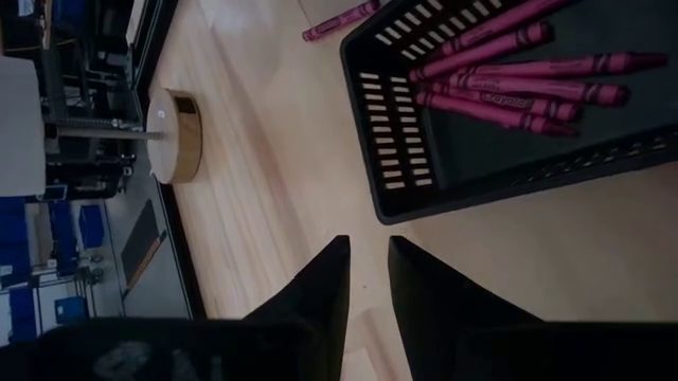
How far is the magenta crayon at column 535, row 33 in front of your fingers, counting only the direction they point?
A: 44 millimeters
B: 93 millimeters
B
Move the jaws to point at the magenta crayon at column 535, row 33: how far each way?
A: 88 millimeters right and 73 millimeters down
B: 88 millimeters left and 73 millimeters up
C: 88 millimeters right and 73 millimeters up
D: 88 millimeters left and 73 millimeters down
C
